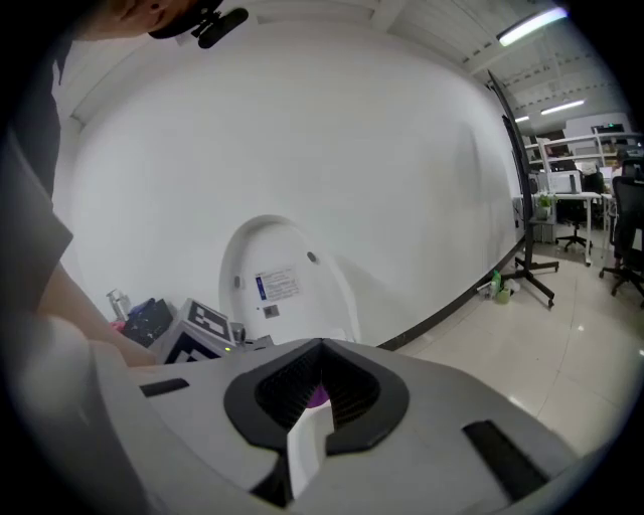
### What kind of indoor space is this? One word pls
Office

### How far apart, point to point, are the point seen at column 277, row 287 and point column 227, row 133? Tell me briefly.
~684 millimetres

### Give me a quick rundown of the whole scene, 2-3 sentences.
A wide fisheye view from a gripper, with its grey body and black ribbed fingers at the bottom, facing a plain white wall. A white rounded piece with a printed label leans near the wall, with some small items and a grey device to its left and part of a person at the left edge. On the right is a black wheeled stand on a shiny tiled floor, with desks and office chairs further back under ceiling lights.

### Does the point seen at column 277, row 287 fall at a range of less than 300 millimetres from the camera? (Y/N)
N

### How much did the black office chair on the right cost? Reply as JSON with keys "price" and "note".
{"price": null, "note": "can't tell the cost from a photo"}

